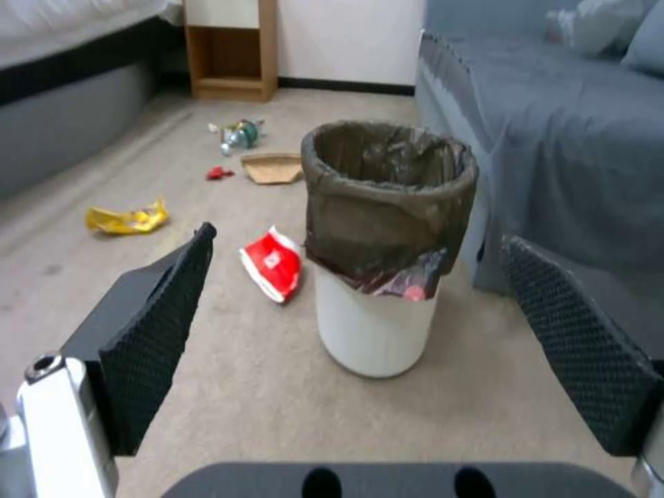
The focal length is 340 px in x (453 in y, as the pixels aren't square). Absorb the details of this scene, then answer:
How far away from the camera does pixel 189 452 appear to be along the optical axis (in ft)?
1.405

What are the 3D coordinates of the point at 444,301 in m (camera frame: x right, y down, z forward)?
(0.223, 0.080, 0.683)

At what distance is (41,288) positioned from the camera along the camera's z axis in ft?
2.129

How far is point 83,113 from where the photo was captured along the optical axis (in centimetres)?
111.4

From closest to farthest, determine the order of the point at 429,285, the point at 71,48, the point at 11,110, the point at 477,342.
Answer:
the point at 429,285, the point at 477,342, the point at 11,110, the point at 71,48

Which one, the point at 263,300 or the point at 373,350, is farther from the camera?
the point at 263,300

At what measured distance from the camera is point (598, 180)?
54.8cm

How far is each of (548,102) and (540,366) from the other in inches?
13.57

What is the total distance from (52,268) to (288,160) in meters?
0.633

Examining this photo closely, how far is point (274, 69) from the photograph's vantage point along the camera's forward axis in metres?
1.858

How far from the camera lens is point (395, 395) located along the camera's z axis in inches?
20.04

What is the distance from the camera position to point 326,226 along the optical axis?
0.448m

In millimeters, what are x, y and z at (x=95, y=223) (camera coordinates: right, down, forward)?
(-548, -43, 764)

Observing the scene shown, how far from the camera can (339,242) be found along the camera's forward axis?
443mm

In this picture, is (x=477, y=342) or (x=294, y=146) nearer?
(x=477, y=342)

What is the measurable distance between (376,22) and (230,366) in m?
1.709

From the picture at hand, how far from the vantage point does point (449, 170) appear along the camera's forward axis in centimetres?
52.9

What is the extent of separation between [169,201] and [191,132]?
49.5 centimetres

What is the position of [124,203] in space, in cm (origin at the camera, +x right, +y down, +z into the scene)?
(-57.4, -9.4, 91.6)

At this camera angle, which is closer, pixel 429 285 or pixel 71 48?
pixel 429 285

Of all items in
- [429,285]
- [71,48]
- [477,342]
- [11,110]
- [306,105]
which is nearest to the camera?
[429,285]

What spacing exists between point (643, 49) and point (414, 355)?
3.130 ft

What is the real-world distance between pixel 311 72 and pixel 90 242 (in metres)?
1.462
